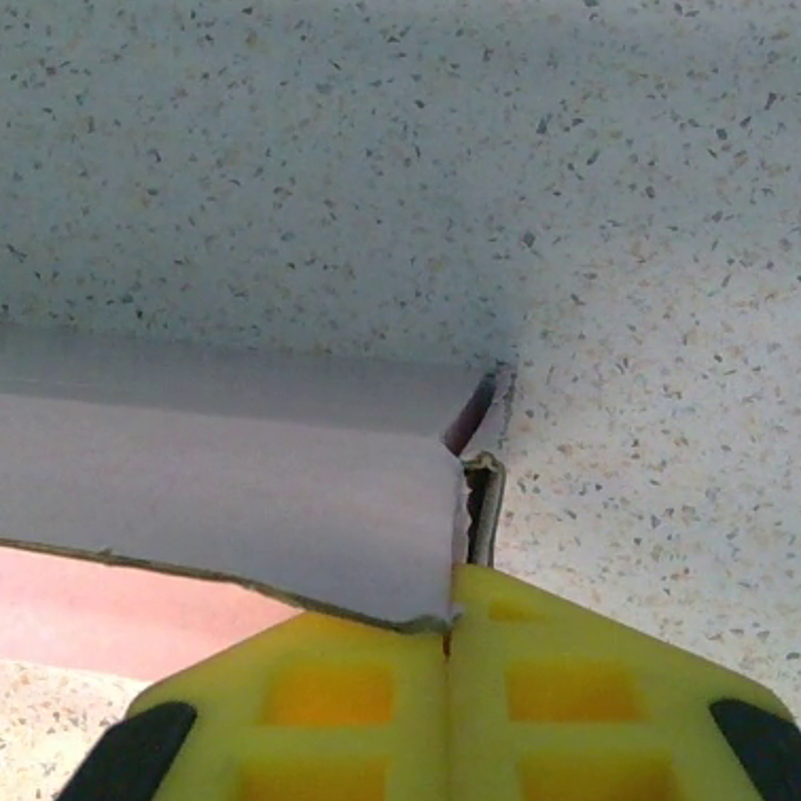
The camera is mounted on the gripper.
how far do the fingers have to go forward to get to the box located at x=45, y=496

Roughly 7 mm ahead of the tips.

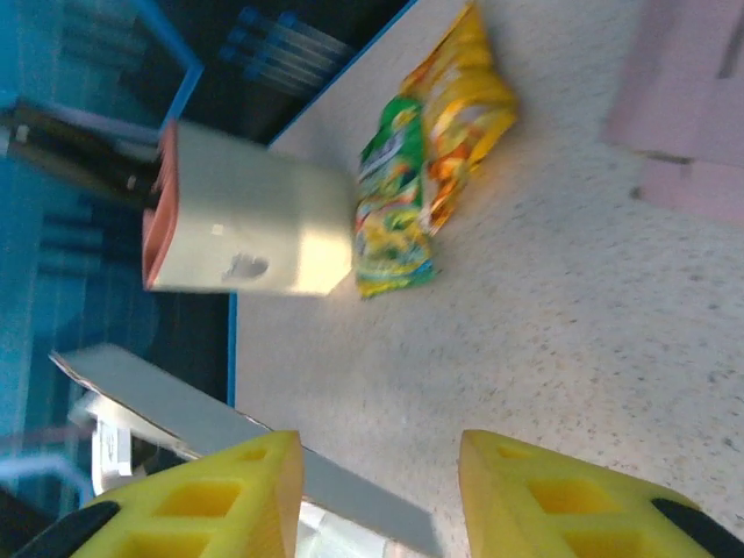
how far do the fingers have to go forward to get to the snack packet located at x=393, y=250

Roughly 317 mm ahead of the tips.

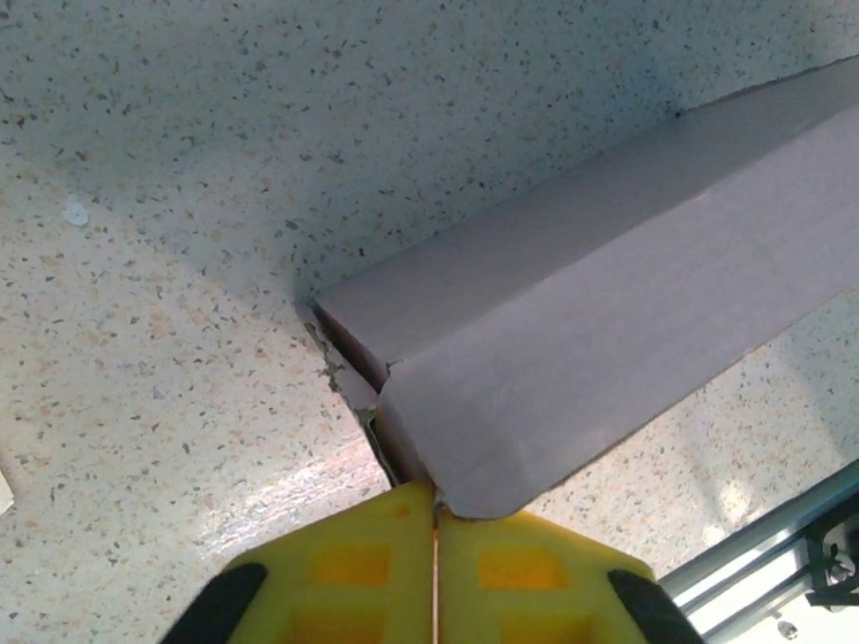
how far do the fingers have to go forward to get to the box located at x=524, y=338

Roughly 15 mm ahead of the tips.

